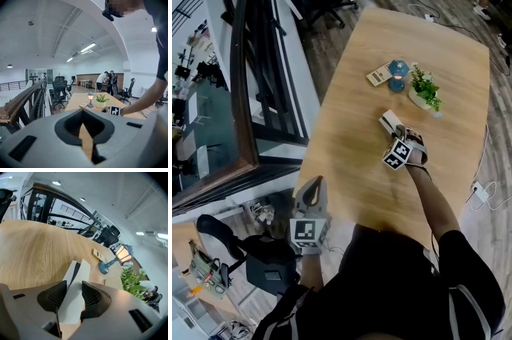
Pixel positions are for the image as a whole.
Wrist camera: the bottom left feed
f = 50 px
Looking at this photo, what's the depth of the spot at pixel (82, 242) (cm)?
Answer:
It's 34.0 centimetres away.
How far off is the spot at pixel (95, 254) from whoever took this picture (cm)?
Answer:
Close to 31.2 centimetres.
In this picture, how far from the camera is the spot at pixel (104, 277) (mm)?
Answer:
Its depth is about 259 millimetres.
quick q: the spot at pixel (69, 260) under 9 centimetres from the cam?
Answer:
Nope
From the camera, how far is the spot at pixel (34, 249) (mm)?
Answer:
It's about 122 millimetres away.
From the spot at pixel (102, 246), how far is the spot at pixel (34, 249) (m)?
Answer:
0.621 metres
